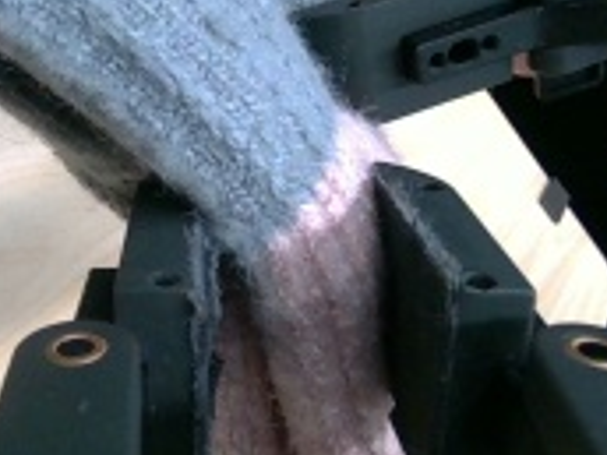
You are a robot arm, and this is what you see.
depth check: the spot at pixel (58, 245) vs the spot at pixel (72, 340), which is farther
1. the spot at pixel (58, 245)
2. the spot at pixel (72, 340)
1.
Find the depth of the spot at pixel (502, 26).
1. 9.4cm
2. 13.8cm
2.
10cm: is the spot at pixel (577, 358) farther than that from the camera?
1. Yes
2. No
2.
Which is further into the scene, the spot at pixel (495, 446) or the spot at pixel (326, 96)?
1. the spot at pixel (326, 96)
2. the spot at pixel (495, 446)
1.
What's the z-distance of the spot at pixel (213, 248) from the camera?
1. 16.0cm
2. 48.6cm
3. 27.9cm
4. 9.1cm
4.
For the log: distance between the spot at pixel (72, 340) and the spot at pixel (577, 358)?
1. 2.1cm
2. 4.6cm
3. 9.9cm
2.
